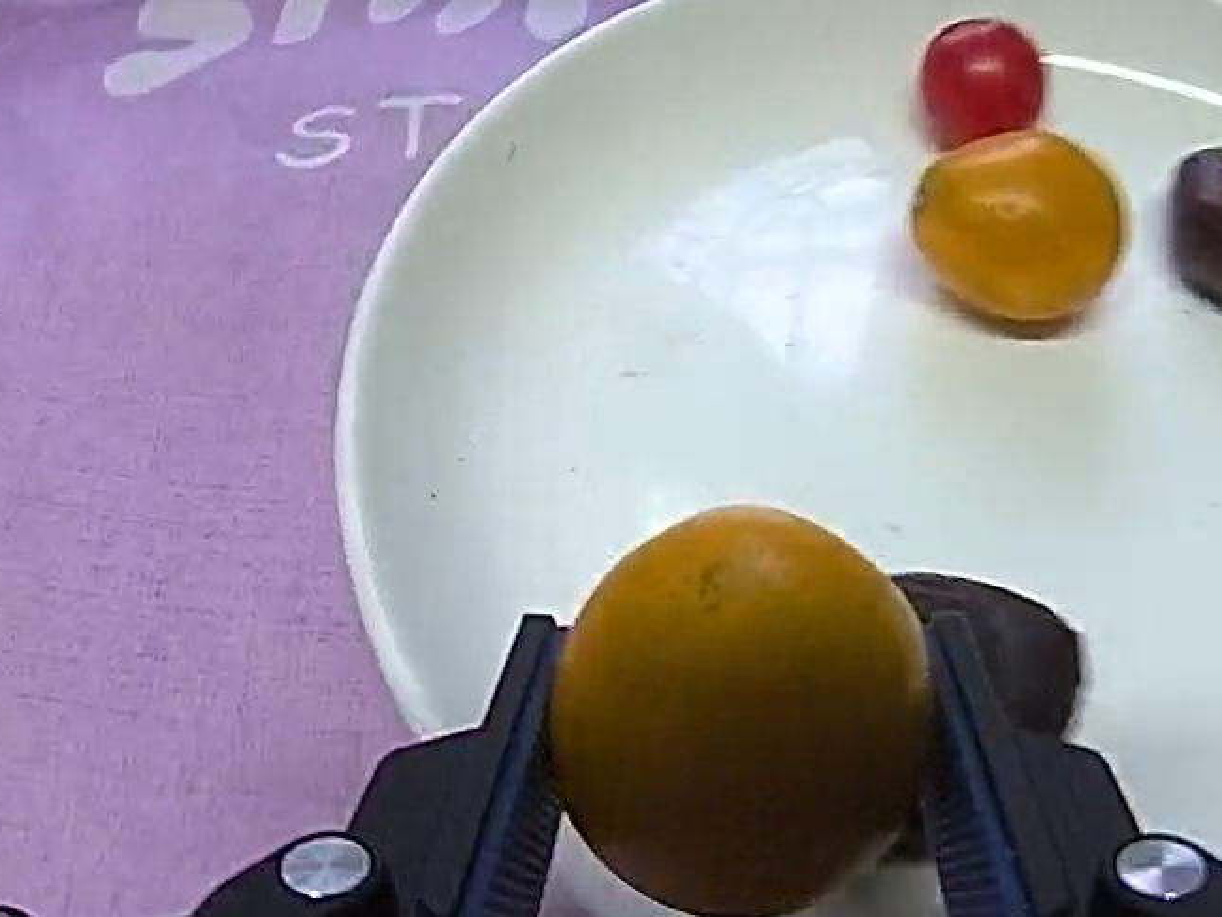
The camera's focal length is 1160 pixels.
[request] From the viewpoint of someone facing the lens, which side is the red cherry tomato at pixel <980, 74> on when compared to the orange fruit at pixel <739, 710>, right or left?
[reply] left
[request] Cutting a strip off one side of this photo to lose the orange fruit at pixel <739, 710> but keep the red cherry tomato at pixel <980, 74>, which side should I cut, right or left?
[reply] left
[request] In a depth map from this camera where larger values mean farther, would the red cherry tomato at pixel <980, 74> have a larger value than the orange fruit at pixel <739, 710>?
[reply] yes
[request] Sorting objects by depth in ascending order, with depth measured from the camera, which comes first, the orange fruit at pixel <739, 710> or the red cherry tomato at pixel <980, 74>?
[reply] the orange fruit
